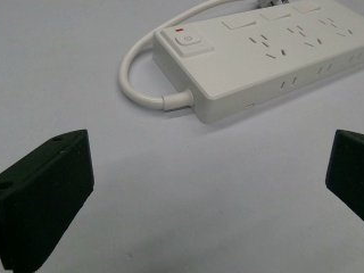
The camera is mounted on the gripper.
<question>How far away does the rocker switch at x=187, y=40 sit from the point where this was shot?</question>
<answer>~188mm</answer>
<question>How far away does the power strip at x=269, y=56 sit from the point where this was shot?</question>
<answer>~189mm</answer>
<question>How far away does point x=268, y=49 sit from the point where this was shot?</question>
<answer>~194mm</answer>
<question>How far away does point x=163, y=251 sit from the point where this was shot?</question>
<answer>~123mm</answer>
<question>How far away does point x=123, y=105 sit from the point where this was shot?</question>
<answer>~180mm</answer>
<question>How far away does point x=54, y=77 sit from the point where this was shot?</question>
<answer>~192mm</answer>
